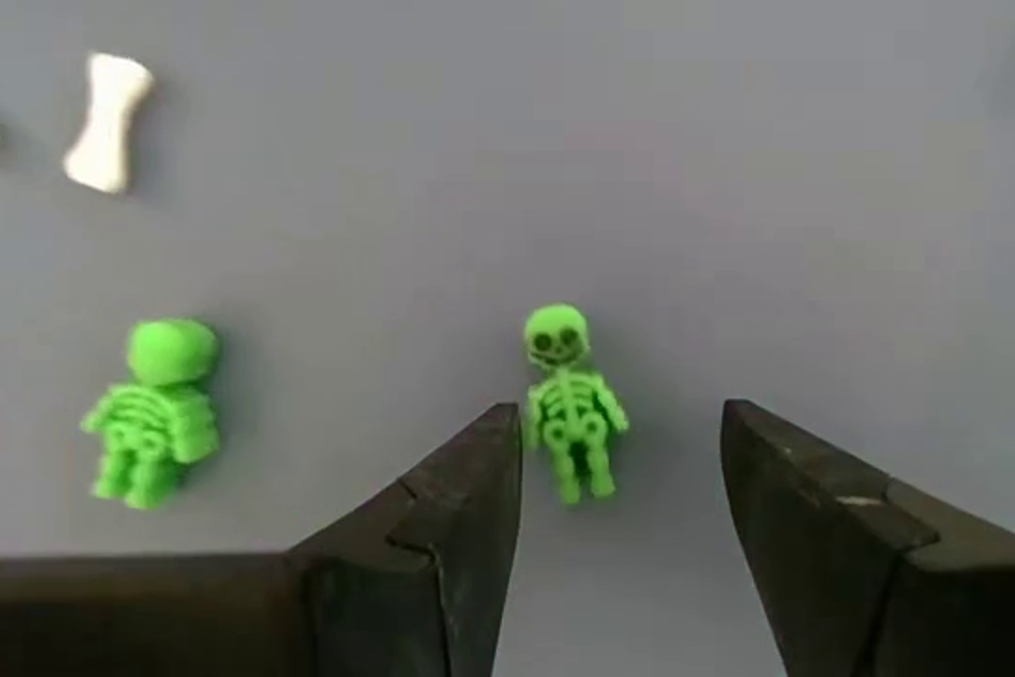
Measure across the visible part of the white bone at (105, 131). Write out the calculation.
Physical size ≈ 2.5 cm
Opposite edges: (93, 186), (123, 58)
Apparent size = √((123 - 93)² + (186 - 58)²) = 131 px
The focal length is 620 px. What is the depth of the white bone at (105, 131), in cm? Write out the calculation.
Depth = focal length × physical size / apparent size = 620 × 2.5 / 131 = 11.8 cm
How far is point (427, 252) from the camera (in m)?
0.115
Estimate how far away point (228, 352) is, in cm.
11.7
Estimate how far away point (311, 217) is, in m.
0.116
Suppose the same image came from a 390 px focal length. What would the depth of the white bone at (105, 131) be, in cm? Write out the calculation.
Depth = focal length × physical size / apparent size = 390 × 2.5 / 131 = 7.4 cm
